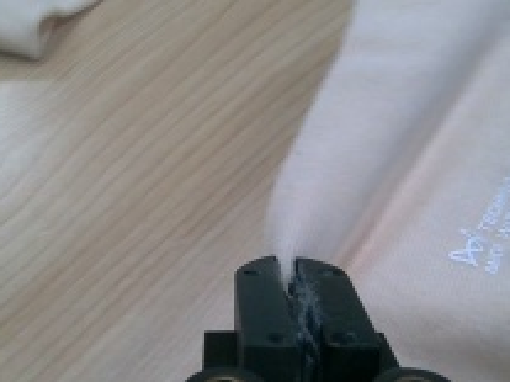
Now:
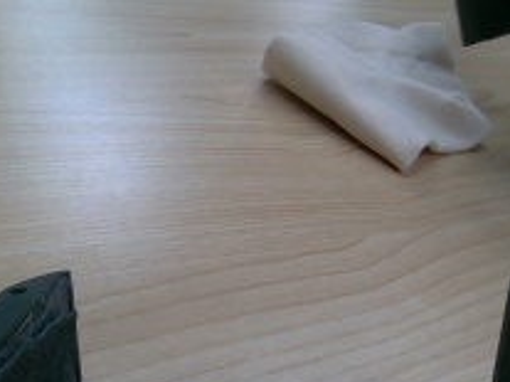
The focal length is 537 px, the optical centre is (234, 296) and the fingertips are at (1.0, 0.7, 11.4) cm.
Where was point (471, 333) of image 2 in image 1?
[120, 207]
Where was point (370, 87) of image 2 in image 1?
out of view
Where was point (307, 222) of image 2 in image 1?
out of view
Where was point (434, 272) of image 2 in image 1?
[80, 159]
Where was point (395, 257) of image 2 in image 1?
[38, 164]
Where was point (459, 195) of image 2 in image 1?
[106, 53]
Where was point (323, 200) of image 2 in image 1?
out of view
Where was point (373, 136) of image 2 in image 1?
out of view
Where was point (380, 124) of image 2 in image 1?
out of view
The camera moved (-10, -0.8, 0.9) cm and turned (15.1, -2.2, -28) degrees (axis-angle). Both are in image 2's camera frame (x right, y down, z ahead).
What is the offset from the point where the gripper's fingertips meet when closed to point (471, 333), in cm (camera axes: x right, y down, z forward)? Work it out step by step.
In image 1: (120, 207)
Lens distortion: small
Without the rotation = (120, 207) rotated by (-15.1, 2.2, 28) degrees = (163, 307)
Shift in x = 163 - 471 = -308 px
Pixels from centre = 163 - 234 = -71 px
Depth = (focal length × move right - pixels from centre × move ahead) / shift = (537 × (-10) - (-71) × 0.9) / (-308) = (-5370 - (-63.9)) / (-308) = -5306.1 / (-308) = 17.2 cm
Right of the camera = (x - centre x) × depth / focal length = (471 - 234) × 17.2 / 537 = 7.6 cm
Down from the camera = (y - centre y) × depth / focal length = (333 - 296) × 17.2 / 537 = 1.2 cm
Offset = (right, down, depth) - fingertips = (7.6, 1.2, 17.2) - (1.0, 0.7, 11.4) = (6.6, 0.5, 5.8) cm
Between the fingers? no
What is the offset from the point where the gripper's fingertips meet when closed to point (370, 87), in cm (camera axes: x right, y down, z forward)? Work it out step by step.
In image 1: out of view, so can't triangulate
Depth by eye ≈ 23.4 cm
Right of the camera = (x - centre x) × depth / focal length = (370 - 234) × 23.4 / 537 = 5.9 cm
Down from the camera = (y - centre y) × depth / focal length = (87 - 296) × 23.4 / 537 = -9.1 cm
Offset = (right, down, depth) - fingertips = (5.9, -9.1, 23.4) - (1.0, 0.7, 11.4) = (4.9, -9.8, 12.0) cm
Between the fingers? no
